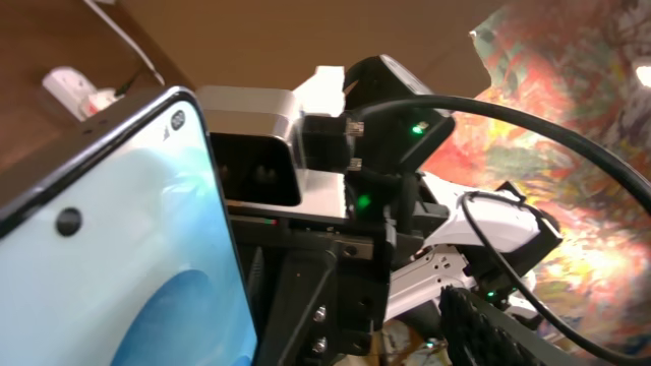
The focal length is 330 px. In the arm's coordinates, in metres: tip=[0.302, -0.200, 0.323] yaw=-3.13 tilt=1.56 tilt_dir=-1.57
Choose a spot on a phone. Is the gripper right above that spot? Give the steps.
Phone: pixel (123, 293)
Going straight down, the gripper lands: below the image
Gap right in the image: about -0.046 m
Gap up in the image: about -0.032 m (as if seen from straight overhead; perspective puts the point's pixel above the landing spot)
Image right, in the arm's axes = (cos(yaw), sin(yaw)) = (cos(-3.13), sin(-3.13)) = (-1.000, -0.012)
Image up, in the arm's axes = (-sin(yaw), cos(yaw)) = (0.012, -1.000)
Move = gap right * image right + gap up * image up = -0.046 * (-1.000, -0.012) + (-0.032) * (0.012, -1.000) = (0.046, 0.033) m
Target = tip + move = (0.302, -0.200) + (0.046, 0.033) = (0.348, -0.167) m
Distance to move = sqrt(0.046^2 + 0.033^2) = 0.057 m
Lined up (within 0.02 m)? 0.057 >= 0.02, so no
